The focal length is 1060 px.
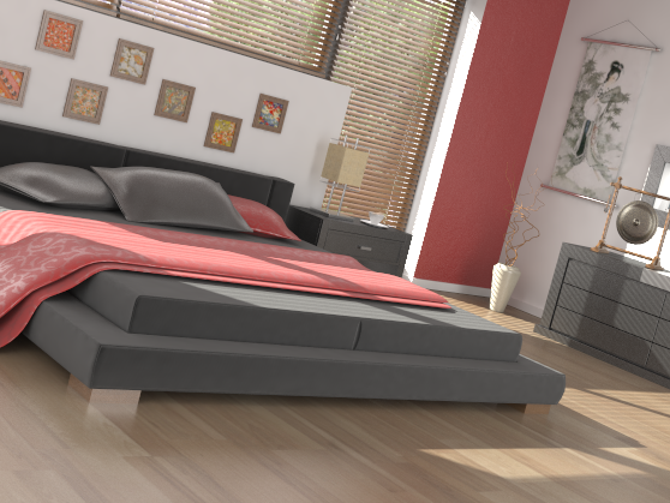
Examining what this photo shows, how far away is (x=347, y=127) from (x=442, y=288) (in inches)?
55.1

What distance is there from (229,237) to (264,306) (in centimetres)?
155

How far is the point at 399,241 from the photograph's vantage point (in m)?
6.48

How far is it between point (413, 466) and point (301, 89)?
3393mm

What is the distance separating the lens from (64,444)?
286 centimetres

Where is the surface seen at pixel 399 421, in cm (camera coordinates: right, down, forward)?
(23, 62, 387)

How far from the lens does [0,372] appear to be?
10.9 feet

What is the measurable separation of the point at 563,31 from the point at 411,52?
1.28 metres

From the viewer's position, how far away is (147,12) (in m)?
5.93

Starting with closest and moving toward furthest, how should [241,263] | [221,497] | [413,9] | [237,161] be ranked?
[221,497], [241,263], [237,161], [413,9]

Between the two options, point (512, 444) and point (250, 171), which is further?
point (250, 171)

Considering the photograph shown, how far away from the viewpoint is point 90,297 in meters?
3.64

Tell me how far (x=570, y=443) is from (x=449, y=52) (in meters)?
3.83

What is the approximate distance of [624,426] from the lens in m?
4.69

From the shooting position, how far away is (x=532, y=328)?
689 cm

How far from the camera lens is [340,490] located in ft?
9.89

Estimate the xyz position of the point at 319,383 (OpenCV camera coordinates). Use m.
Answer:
(-0.05, 0.46, 3.72)

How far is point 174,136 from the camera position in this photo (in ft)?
19.4

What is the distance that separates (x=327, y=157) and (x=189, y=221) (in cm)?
149

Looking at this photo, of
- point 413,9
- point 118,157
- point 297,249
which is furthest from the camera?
point 413,9

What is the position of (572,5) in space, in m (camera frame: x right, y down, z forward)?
(1.72, -1.79, 7.58)

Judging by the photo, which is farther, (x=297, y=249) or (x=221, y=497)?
(x=297, y=249)
